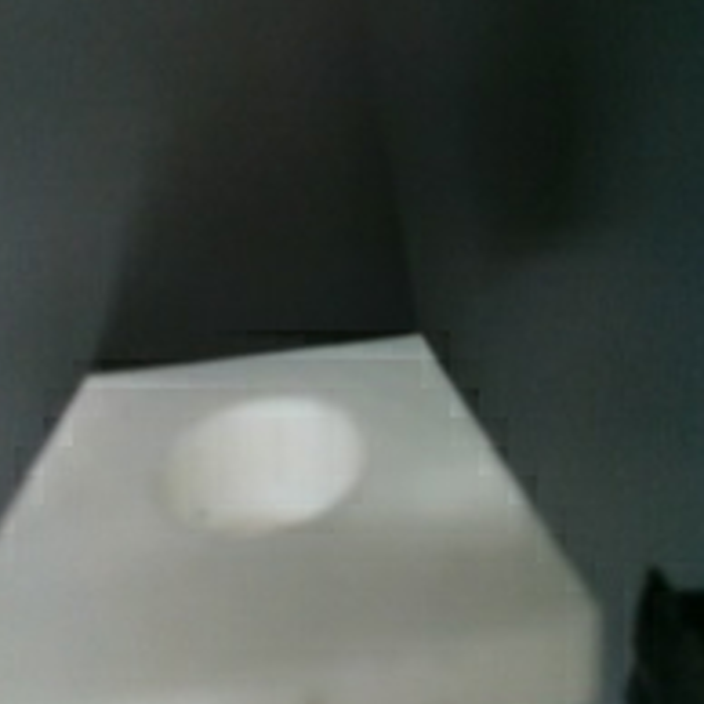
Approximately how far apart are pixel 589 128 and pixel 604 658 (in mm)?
76

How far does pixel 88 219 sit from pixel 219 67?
25 millimetres

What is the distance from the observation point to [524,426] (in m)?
0.115

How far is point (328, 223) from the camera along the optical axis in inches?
3.79

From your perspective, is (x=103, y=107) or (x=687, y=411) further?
(x=687, y=411)

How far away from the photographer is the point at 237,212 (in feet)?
0.306

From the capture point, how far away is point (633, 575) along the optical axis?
5.15 inches

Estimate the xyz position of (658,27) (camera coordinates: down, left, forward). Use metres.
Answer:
(-0.031, -0.052, 0.096)

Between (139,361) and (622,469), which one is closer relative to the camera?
(139,361)

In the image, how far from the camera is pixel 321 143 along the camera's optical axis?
9.2 centimetres

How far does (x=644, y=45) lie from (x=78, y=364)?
10.0 centimetres

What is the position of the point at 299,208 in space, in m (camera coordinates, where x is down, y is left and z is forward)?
(-0.013, 0.009, 0.095)

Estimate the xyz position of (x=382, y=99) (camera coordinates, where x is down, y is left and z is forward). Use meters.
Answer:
(-0.023, -0.005, 0.092)

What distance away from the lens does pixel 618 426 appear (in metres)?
0.118

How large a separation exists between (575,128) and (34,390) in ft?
0.310

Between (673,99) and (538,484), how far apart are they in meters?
0.048

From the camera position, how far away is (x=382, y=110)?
92 millimetres

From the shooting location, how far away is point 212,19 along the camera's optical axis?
8.5 cm

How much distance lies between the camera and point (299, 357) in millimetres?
99
